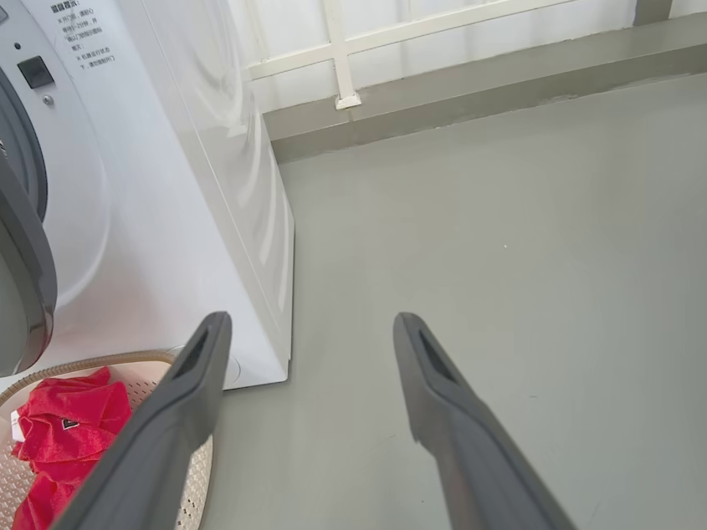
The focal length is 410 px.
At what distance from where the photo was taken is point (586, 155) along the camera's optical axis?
0.935 metres

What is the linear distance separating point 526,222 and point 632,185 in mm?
213

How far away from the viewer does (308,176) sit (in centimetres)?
112.0

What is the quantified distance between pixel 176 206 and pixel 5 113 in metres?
0.164

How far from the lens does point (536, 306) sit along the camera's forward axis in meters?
0.643

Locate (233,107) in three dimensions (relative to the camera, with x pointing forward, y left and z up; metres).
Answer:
(0.560, 0.166, 0.215)

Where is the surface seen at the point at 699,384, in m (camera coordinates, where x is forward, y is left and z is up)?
(0.512, -0.402, -0.141)

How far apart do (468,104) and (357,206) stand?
463 millimetres

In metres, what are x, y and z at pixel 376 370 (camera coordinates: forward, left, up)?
(0.600, -0.031, -0.156)

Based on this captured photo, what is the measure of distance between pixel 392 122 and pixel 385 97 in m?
0.133

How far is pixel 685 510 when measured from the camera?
1.356ft

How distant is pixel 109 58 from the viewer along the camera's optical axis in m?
0.301

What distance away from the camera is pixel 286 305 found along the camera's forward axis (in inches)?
26.30

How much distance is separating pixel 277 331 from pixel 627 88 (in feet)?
3.689

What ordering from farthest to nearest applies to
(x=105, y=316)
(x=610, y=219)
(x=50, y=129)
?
(x=610, y=219)
(x=105, y=316)
(x=50, y=129)

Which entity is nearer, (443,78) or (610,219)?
(610,219)

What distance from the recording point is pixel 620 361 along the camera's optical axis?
55.2 centimetres

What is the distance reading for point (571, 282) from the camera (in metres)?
0.671

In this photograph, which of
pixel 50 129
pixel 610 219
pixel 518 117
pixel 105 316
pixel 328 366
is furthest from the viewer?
pixel 518 117

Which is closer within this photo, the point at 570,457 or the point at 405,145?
the point at 570,457

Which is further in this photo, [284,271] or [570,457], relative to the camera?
[284,271]

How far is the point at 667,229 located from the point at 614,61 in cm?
63.3

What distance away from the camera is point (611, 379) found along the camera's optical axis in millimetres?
535
